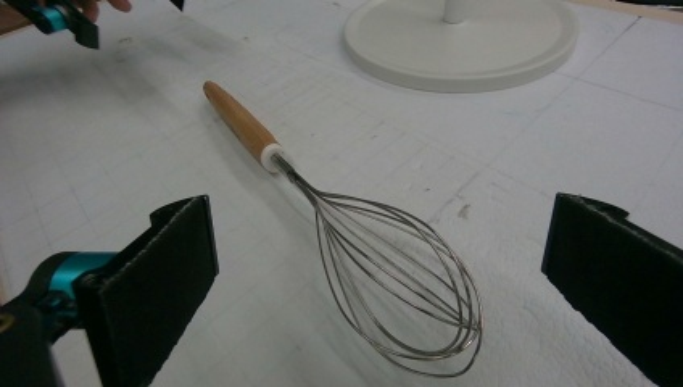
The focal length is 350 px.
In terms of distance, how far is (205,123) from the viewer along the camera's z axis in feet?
0.910

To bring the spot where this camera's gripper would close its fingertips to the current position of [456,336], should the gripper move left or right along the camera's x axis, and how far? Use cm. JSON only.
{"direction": "right", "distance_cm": 4.1}

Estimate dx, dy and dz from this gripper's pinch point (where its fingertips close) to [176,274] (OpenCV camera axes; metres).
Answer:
(-0.043, 0.011, -0.039)

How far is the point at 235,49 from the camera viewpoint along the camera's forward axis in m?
0.361

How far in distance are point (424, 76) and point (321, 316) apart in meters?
0.196

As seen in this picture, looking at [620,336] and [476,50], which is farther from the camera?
[476,50]

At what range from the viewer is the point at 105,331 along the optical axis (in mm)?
56

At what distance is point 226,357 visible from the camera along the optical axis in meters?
0.155

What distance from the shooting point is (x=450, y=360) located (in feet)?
0.470

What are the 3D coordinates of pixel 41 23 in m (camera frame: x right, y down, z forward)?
(-0.211, -0.119, 0.245)

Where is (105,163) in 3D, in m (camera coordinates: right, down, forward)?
(-0.175, -0.022, 0.259)

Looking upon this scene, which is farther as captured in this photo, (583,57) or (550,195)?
(583,57)

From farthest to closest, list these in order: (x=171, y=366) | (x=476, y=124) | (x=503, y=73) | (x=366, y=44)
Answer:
(x=366, y=44)
(x=503, y=73)
(x=476, y=124)
(x=171, y=366)

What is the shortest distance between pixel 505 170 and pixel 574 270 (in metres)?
0.136

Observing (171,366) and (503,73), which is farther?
(503,73)

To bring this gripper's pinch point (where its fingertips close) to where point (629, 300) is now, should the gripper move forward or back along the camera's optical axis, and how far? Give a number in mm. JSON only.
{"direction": "back", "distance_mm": 42}

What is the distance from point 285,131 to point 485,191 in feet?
0.472

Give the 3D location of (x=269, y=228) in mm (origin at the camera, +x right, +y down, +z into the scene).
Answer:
(-41, 20, 200)

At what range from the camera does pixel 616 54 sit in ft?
0.905

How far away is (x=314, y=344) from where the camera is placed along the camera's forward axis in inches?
6.07

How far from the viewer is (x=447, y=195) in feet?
0.658

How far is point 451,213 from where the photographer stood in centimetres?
19.2

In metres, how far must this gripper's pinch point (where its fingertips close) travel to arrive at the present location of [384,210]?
0.088

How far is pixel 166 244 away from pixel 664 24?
16.16 inches

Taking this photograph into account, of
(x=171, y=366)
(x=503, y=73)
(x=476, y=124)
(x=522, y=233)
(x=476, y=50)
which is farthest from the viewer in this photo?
(x=476, y=50)

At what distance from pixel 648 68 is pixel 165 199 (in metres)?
0.357

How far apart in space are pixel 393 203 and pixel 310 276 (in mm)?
63
